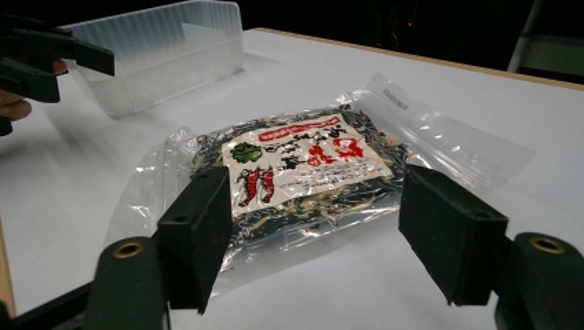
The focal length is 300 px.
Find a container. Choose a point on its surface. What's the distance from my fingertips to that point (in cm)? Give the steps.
Where the fingertips would meet: pixel (315, 182), depth: about 11.2 cm
Container: pixel (175, 44), depth: about 50.1 cm
Forward = object depth - fingertip depth = 50.1 - 11.2 = 38.9 cm
Right of the fingertips: about -20.4 cm
Down from the fingertips: about -20.9 cm
Straight-line distance = sqrt(forward^2 + right^2 + down^2) = sqrt(38.9^2 + (-20.4)^2 + (-20.9)^2) = 48.6 cm
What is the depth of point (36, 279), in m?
0.19
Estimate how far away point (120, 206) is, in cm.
24.0
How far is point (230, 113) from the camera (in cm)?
35.6
